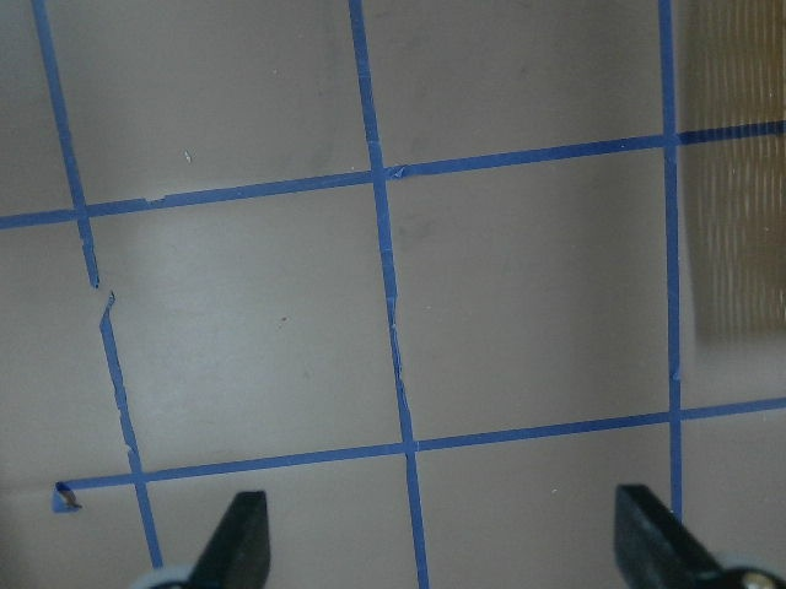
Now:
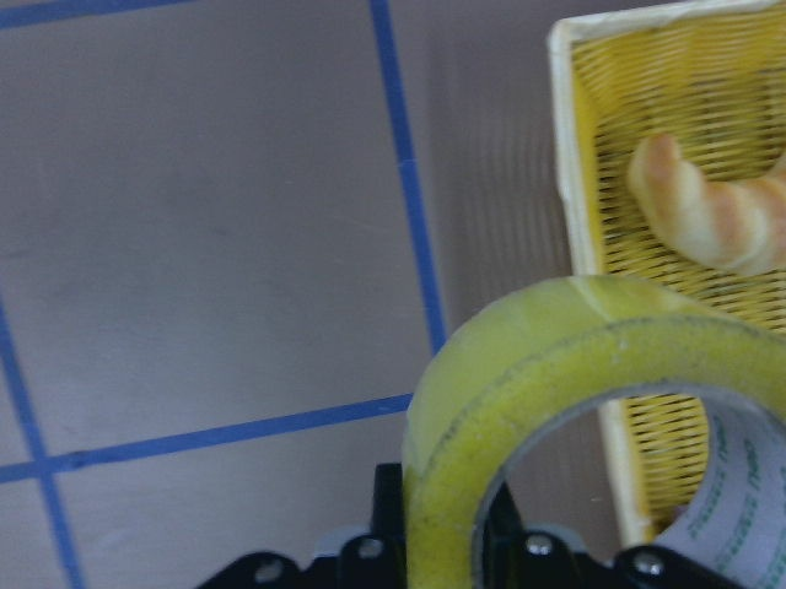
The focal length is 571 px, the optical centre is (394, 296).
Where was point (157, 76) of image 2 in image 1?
out of view
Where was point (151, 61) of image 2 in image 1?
out of view
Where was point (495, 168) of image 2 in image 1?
out of view
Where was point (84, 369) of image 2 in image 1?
[418, 106]
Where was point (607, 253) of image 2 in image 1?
out of view
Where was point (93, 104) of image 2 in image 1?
out of view
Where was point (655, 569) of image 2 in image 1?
on the gripper
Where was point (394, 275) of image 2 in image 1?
[644, 46]
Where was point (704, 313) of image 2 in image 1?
out of view
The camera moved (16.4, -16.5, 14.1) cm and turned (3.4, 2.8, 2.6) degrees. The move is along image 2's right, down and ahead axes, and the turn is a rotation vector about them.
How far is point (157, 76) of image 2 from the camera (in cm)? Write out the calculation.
In image 1: out of view, so can't triangulate
Depth by eye ≈ 29.9 cm
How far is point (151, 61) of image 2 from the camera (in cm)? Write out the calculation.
In image 1: out of view, so can't triangulate
Depth by eye ≈ 29.8 cm
